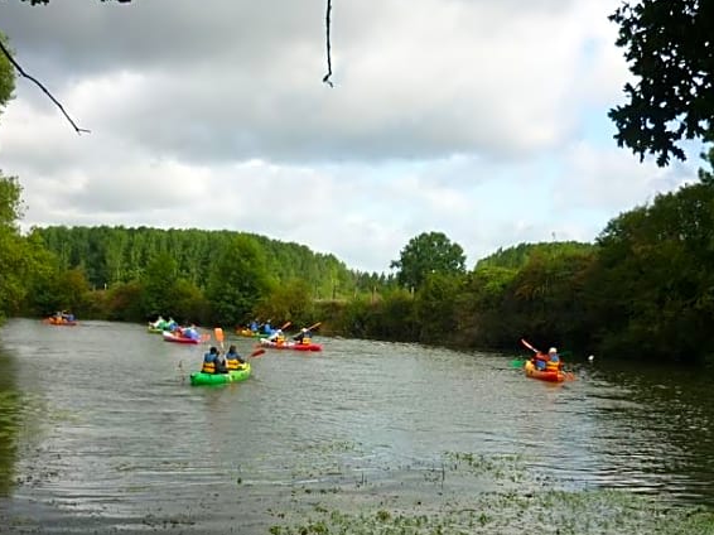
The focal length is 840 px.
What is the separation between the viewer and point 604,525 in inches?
438

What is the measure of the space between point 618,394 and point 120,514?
80.6ft

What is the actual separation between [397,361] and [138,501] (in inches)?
1468

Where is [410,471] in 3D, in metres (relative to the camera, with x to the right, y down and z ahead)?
(0.96, 3.64, 14.71)

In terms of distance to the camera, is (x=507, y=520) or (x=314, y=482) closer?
(x=507, y=520)

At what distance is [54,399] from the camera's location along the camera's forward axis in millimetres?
23071

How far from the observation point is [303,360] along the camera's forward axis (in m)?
45.2

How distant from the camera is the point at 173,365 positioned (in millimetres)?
38687

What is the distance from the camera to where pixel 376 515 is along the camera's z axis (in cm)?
1113

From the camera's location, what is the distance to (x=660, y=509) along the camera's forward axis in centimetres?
1238

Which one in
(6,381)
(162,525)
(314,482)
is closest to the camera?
(162,525)

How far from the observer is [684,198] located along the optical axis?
5411 centimetres

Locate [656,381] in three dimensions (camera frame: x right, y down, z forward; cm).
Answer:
(1370, 524, 3792)

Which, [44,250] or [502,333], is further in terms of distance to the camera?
[502,333]

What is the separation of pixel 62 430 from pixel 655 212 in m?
48.5

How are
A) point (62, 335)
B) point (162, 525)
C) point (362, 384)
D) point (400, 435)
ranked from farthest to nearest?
point (62, 335) → point (362, 384) → point (400, 435) → point (162, 525)

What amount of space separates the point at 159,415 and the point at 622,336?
1667 inches

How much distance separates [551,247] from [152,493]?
2591 inches

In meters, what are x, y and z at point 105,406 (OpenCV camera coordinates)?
(-6.73, 3.74, 22.20)

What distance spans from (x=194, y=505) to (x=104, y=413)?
1041 centimetres

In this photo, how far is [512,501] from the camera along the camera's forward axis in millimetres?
12445

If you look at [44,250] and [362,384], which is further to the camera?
[44,250]

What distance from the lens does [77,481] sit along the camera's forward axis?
495 inches
